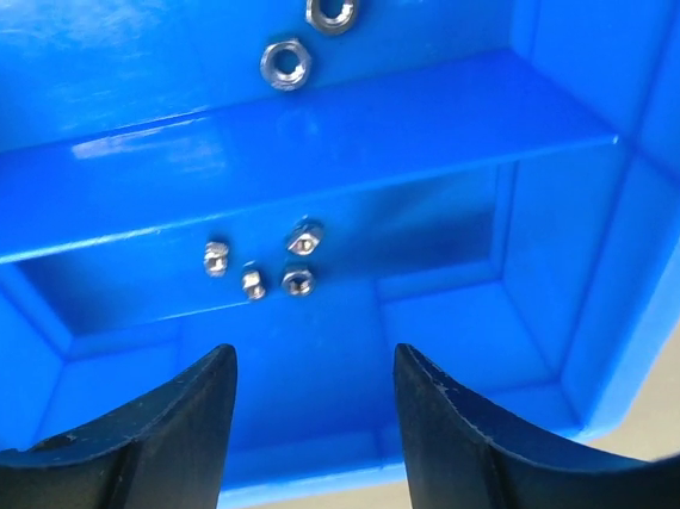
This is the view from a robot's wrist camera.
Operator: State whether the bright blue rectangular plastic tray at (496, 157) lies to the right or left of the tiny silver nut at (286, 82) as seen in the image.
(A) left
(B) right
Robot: B
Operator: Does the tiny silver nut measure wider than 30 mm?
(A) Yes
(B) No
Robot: B
